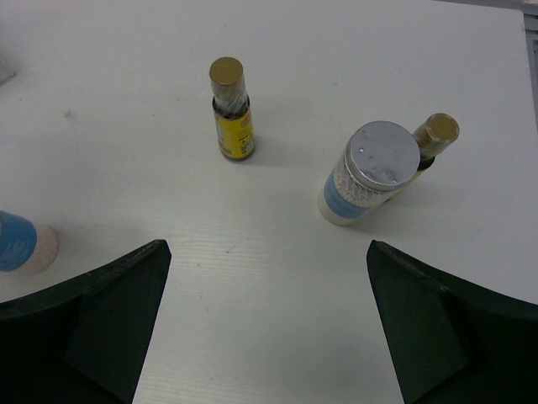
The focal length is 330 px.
Quick sanity check: is the silver lid near 370,172 closer than 61 millimetres to the end effector tips? True or false? -> False
what's the forward distance to the slim brown-capped bottle near 231,118 from the fingertips along the gripper's axis
I need it in millimetres. -> 183 millimetres
how much further does the gripper need to advance to be level with the blue-labelled pale jar near 21,244
I need it in millimetres. -> 94 millimetres
How far laterally do the gripper fingers have to travel to be aligned with the blue-labelled pale jar near 21,244 (millimetres)? -> 240 millimetres to the left
Sideways, where's the slim brown-capped bottle near 231,118 compared to the fingertips (millimetres)? -> 34 millimetres to the left
